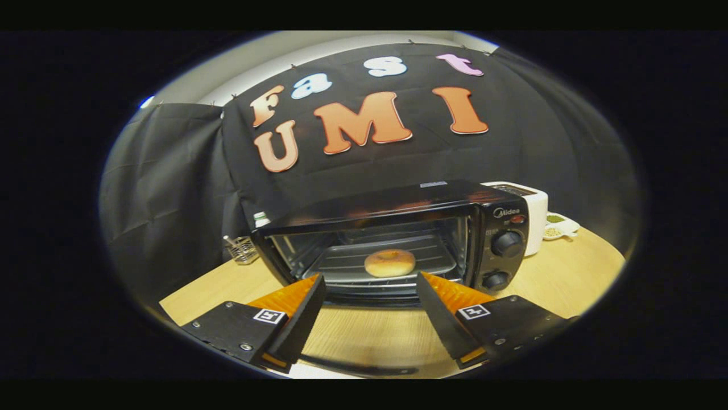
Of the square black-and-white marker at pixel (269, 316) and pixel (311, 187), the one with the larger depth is pixel (311, 187).
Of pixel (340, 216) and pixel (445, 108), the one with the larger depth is pixel (445, 108).
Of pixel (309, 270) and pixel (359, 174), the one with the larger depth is pixel (359, 174).
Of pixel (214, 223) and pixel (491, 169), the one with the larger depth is pixel (214, 223).
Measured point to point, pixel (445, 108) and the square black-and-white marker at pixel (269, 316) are 820 mm apart.
